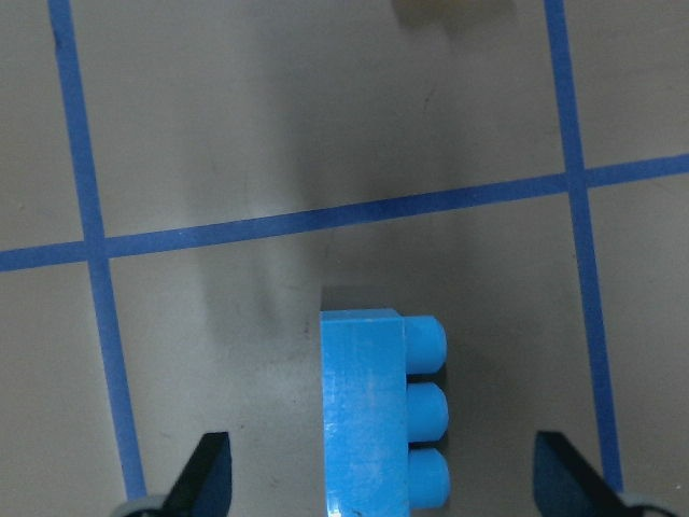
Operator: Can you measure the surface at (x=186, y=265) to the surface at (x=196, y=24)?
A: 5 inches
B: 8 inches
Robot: A
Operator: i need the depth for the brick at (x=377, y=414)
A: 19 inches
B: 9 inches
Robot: B
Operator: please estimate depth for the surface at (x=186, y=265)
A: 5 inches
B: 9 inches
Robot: B
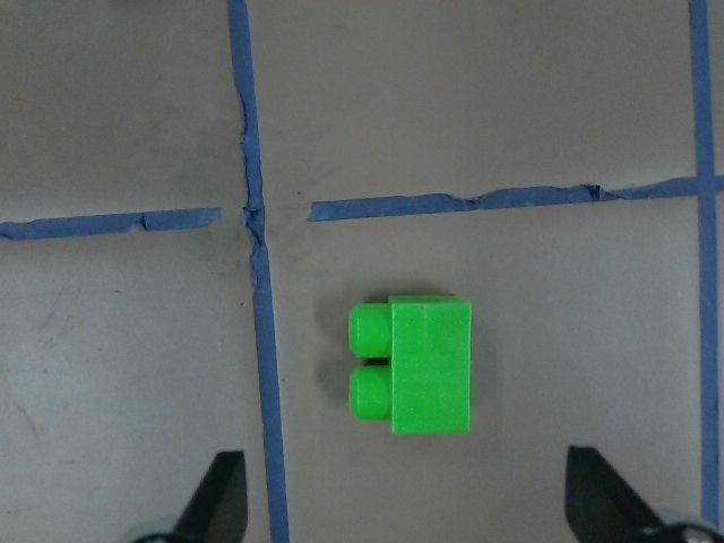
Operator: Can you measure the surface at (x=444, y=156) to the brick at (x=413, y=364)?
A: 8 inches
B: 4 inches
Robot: B
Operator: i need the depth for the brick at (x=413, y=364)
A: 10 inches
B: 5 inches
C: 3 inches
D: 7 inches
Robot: A
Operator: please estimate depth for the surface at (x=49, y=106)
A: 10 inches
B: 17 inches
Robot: A
